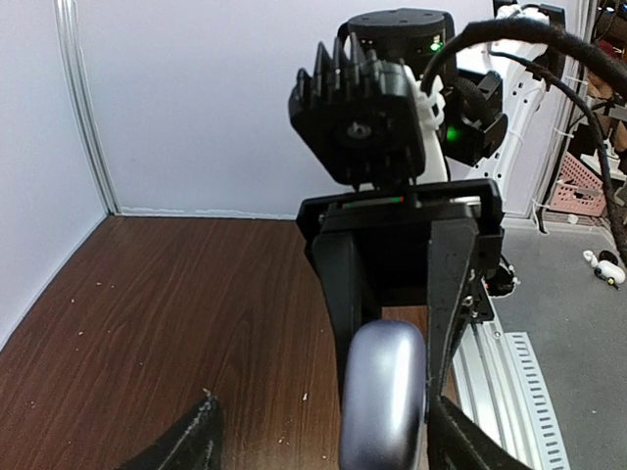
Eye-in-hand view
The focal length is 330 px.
depth diff point (x=532, y=279) - point (x=381, y=441) = 41.7 centimeters
greater camera distance (point (x=345, y=120), point (x=555, y=135)) = point (x=555, y=135)
greater camera distance (point (x=111, y=94), point (x=392, y=59)) = point (x=111, y=94)
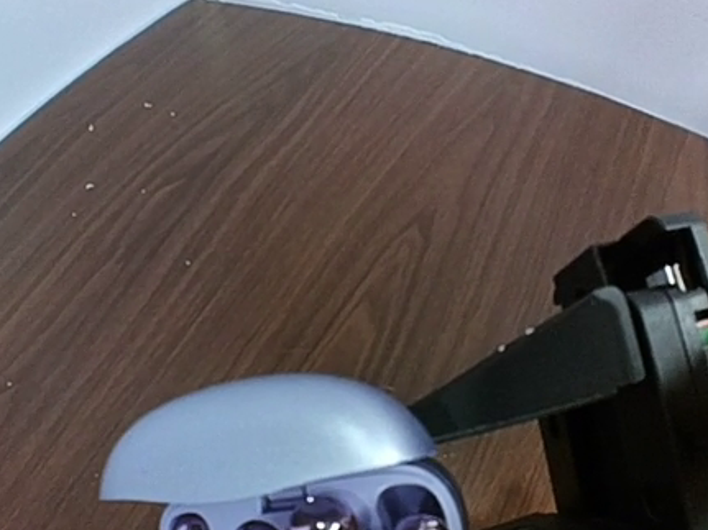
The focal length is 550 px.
depth diff point (x=0, y=233) - point (x=685, y=517) = 30.8 centimeters
greater camera distance (point (x=312, y=263), point (x=148, y=132)) = point (x=148, y=132)
greater camera distance (point (x=268, y=145), point (x=247, y=76)) = point (x=247, y=76)
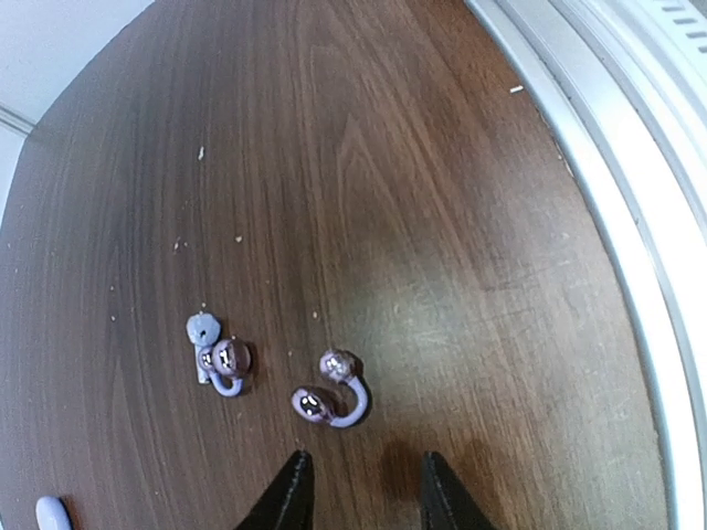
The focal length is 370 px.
greater camera distance (point (x=630, y=287), point (x=326, y=295)) = point (x=326, y=295)
greater camera distance (point (x=199, y=49), point (x=302, y=477)) = point (x=199, y=49)
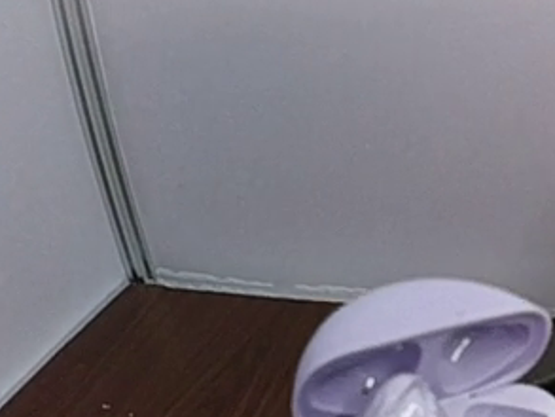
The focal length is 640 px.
greater camera distance (point (x=285, y=188), point (x=476, y=349)) = point (x=285, y=188)
greater camera distance (point (x=341, y=36), point (x=311, y=196)) = point (x=311, y=196)
